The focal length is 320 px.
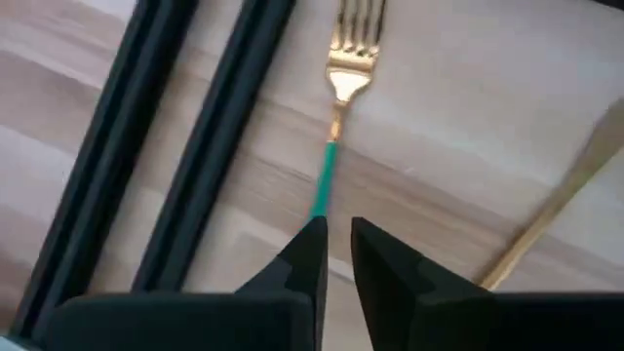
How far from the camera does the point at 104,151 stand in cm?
17.9

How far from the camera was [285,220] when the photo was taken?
18.0cm

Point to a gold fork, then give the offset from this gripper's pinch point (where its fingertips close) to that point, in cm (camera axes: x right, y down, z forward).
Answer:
(343,88), offset (0.6, -7.0, 6.7)

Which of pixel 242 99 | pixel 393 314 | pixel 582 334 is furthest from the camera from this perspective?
pixel 242 99

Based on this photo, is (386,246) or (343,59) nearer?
(386,246)

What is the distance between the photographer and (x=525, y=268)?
17.2cm

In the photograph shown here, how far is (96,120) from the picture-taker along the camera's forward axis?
17.6cm

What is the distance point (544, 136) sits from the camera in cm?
17.1

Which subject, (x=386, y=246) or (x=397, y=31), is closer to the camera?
(x=386, y=246)

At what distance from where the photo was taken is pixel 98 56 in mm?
185

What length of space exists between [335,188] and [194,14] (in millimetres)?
130

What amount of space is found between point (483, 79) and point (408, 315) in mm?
156

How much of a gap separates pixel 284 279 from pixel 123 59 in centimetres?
17.4

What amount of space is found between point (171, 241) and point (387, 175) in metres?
0.126

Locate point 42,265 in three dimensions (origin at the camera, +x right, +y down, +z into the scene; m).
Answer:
(-0.155, 0.049, 0.179)

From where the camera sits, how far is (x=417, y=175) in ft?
0.574

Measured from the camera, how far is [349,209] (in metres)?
0.178

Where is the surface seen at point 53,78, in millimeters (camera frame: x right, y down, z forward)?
(-157, -61, 188)
